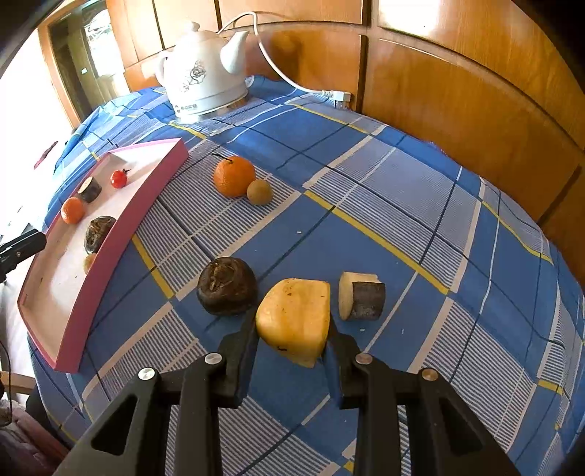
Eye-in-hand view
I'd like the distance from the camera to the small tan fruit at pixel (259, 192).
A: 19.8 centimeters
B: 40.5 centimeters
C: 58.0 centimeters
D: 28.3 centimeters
A
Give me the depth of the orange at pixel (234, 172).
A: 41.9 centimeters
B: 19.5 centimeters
B
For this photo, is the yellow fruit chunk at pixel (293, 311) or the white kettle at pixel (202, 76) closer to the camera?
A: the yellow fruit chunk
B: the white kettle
A
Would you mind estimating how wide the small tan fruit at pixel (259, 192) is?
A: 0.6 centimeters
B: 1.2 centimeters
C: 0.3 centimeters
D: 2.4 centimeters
D
